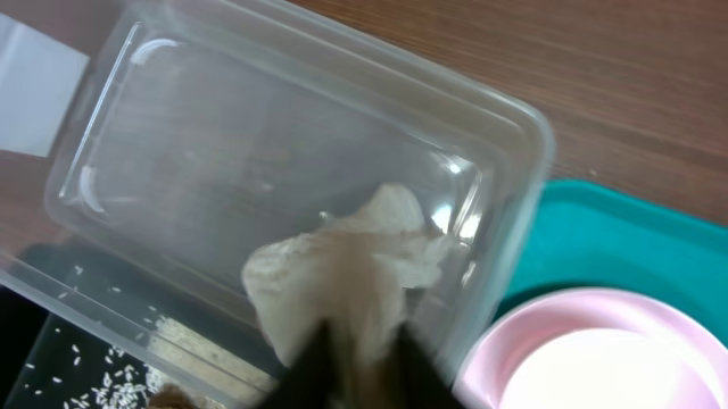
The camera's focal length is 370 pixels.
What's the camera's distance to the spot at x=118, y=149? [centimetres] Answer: 29.6 centimetres
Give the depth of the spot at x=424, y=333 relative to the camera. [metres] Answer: 0.261 metres
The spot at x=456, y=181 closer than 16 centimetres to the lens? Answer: no
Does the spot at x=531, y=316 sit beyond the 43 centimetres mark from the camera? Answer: no
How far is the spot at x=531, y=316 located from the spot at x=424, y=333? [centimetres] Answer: 7.2 centimetres
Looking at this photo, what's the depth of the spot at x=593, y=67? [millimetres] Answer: 262 millimetres
